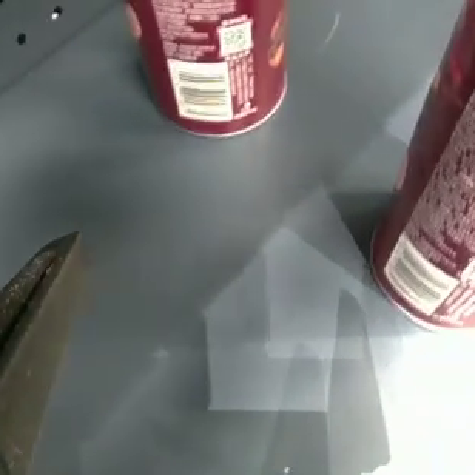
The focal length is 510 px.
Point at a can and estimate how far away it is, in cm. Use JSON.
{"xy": [210, 37], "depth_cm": 19.3}
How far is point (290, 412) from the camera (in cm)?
19.3
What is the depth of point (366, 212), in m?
0.23
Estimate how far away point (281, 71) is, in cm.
23.4
